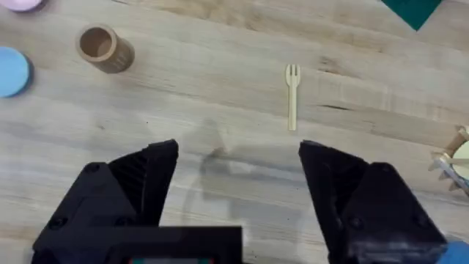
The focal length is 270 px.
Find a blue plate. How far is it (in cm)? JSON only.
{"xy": [15, 70], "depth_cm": 41.7}
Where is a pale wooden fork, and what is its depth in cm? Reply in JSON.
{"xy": [294, 70], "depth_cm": 45.5}
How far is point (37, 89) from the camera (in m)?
0.424
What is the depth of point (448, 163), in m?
0.450
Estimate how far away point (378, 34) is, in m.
0.474
